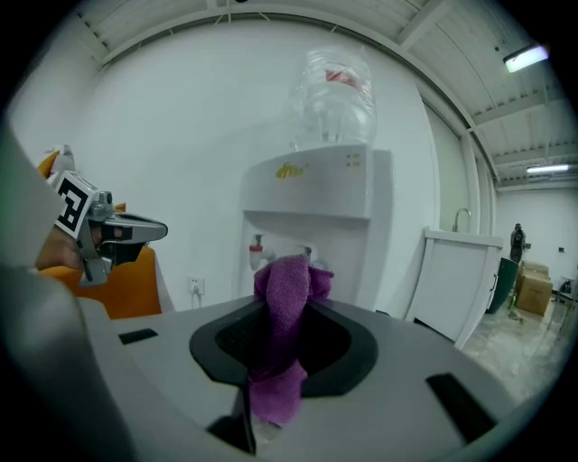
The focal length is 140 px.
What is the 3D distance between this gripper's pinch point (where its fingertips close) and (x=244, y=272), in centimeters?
22.9

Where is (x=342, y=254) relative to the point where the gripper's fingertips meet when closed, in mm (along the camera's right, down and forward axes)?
(89, -14, 95)

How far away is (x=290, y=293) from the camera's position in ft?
0.279

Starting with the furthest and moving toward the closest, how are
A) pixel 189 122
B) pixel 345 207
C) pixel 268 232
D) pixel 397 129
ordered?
pixel 397 129, pixel 189 122, pixel 268 232, pixel 345 207

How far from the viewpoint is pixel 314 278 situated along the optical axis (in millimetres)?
104

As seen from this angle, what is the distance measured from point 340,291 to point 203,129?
83.5 centimetres

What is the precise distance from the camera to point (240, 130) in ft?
1.781

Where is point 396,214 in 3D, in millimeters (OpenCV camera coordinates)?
(621, -86, 676)

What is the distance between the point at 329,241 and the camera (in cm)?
21.6

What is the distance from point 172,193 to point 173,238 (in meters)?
0.213

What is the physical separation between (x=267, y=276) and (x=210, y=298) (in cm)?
64.9

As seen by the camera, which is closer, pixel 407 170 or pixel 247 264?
pixel 247 264

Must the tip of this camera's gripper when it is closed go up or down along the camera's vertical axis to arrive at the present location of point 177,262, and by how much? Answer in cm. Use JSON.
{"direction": "down", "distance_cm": 10.5}

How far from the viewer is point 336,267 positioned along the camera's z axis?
0.206 m

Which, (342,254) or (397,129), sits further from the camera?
(397,129)

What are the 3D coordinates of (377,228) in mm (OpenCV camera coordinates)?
(107, 0, 150)

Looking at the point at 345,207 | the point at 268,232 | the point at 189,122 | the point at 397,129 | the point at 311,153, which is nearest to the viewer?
the point at 345,207

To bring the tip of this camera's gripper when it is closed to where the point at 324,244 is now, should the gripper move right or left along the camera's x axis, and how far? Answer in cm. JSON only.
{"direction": "right", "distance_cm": 6.5}

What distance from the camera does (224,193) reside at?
1.813ft

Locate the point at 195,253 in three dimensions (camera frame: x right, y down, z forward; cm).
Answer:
(-42.8, 11.0, 54.5)

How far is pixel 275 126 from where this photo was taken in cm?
56.3

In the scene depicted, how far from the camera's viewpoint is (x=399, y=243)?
69.1cm

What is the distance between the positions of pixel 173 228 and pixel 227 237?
274 mm

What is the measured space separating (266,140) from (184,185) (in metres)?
0.434

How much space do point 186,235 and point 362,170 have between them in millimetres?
690

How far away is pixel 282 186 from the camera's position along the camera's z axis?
0.228m

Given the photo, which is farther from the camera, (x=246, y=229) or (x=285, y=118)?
(x=285, y=118)
